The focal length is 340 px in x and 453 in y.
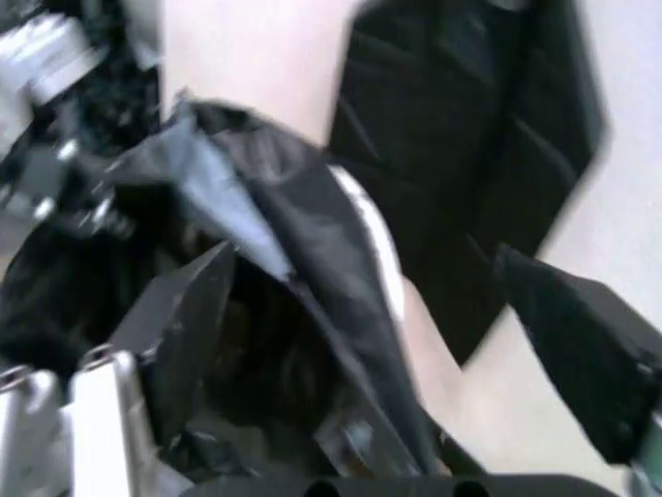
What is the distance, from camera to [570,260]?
38.7 centimetres

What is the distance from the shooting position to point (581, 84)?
11.86 inches

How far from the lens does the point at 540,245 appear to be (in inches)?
13.54

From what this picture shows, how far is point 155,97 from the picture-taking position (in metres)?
0.90

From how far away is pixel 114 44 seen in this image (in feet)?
3.20

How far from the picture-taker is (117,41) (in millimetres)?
983
